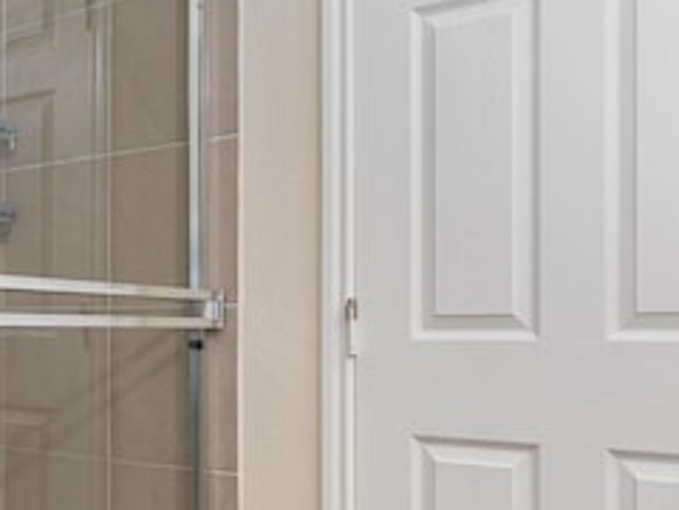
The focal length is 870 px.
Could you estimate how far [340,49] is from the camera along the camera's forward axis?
69.8 inches

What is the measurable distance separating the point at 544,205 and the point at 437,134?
233mm

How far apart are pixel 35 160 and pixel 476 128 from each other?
0.82 m

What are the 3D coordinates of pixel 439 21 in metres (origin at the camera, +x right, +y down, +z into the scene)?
(0.17, -0.42, 1.71)

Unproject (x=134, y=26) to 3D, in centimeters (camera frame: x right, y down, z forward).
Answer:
(-44, -48, 182)

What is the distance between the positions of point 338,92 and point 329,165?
144 mm

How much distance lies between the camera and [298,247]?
1801 millimetres

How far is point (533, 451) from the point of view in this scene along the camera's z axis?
5.23 feet

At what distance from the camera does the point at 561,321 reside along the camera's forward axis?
62.5 inches

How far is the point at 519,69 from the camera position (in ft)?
5.41

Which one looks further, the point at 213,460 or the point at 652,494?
the point at 213,460

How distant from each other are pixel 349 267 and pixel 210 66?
559 mm

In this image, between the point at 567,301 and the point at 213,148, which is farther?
the point at 213,148

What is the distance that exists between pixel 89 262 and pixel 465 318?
2.35 ft

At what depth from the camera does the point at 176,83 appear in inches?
74.5

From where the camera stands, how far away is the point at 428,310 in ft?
5.51

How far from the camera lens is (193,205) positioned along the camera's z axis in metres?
1.89

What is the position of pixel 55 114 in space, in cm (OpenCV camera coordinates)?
(-57, -28, 168)

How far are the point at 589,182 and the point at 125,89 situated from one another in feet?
2.97

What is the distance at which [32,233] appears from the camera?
1569 mm

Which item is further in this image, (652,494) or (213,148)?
(213,148)
